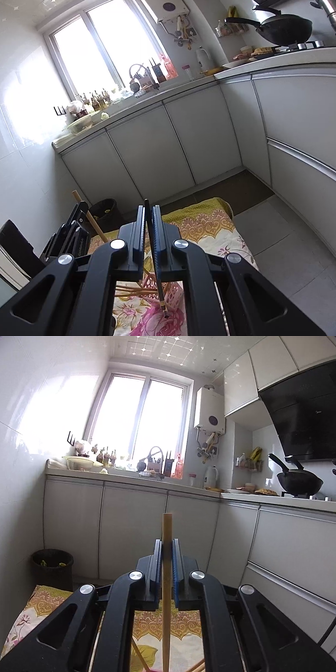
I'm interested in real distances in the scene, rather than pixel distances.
Input: Between the point at (9,114) and the point at (160,198), what's the distance?
Output: Measured point to point, the point at (9,114) and the point at (160,198) are 118.1 centimeters apart.
Input: Camera distance of the point at (117,271)?
Output: The camera is separated from the point at (117,271) by 6.2 centimeters.
Input: The point at (160,161) from the point at (110,167), distance?
Output: distance from the point at (160,161) to the point at (110,167) is roughly 34.5 centimeters
Input: What's the distance to the point at (9,114) from the camera position?
Output: From the viewpoint of this photo, the point at (9,114) is 60.0 centimeters away.
